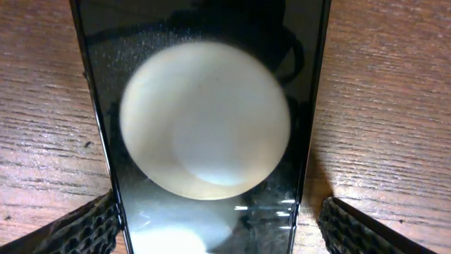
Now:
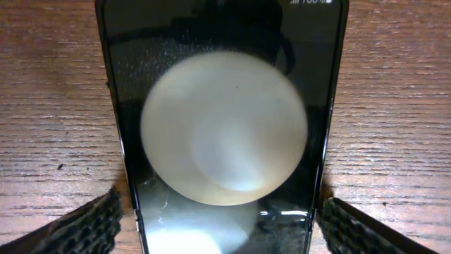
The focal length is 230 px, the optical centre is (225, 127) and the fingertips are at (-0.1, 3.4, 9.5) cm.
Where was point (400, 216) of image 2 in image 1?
[412, 235]
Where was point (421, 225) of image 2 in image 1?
[430, 245]
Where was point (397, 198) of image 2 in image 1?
[413, 217]
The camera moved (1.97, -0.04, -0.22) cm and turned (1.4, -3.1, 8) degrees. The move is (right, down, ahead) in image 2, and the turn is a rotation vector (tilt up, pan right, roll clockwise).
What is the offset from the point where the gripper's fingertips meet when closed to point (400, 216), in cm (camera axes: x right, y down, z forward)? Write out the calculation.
In image 1: (412, 235)
Lens distortion: small
Corrected for the turn = (412, 235) rotated by (-1.4, 3.1, -8) degrees = (451, 218)
Parallax in x = 451 - 400 = 51 px
Pixels from centre = 451 - 225 = 226 px
Depth = (focal length * move right - pixels from centre * move ahead) / parallax = (230 * 1.97 - 226 * (-0.22)) / 51 = (453.1 - (-49.72)) / 51 = 502.82 / 51 = 9.9 cm
Right of the camera = (x - centre x) * depth / focal length = (400 - 225) * 9.9 / 230 = 7.5 cm
Down from the camera = (y - centre y) * depth / focal length = (216 - 127) * 9.9 / 230 = 3.8 cm
Offset = (right, down, depth) - fingertips = (7.5, 3.8, 9.9) - (-0.1, 3.4, 9.5) = (7.6, 0.4, 0.4) cm
Would closing now pinch that exact spot? no
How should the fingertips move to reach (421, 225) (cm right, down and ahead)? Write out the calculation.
In image 1: (430, 245)
Lens distortion: small
Corrected for the turn = (430, 245) rotated by (-1.4, 3.1, -8) degrees = (472, 226)
Parallax in x = 472 - 421 = 51 px
Pixels from centre = 472 - 225 = 247 px
Depth = (focal length * move right - pixels from centre * move ahead) / parallax = (230 * 1.97 - 247 * (-0.22)) / 51 = (453.1 - (-54.34)) / 51 = 507.44 / 51 = 9.9 cm
Right of the camera = (x - centre x) * depth / focal length = (421 - 225) * 9.9 / 230 = 8.4 cm
Down from the camera = (y - centre y) * depth / focal length = (225 - 127) * 9.9 / 230 = 4.2 cm
Offset = (right, down, depth) - fingertips = (8.4, 4.2, 9.9) - (-0.1, 3.4, 9.5) = (8.5, 0.8, 0.4) cm
Would closing now pinch that exact spot? no
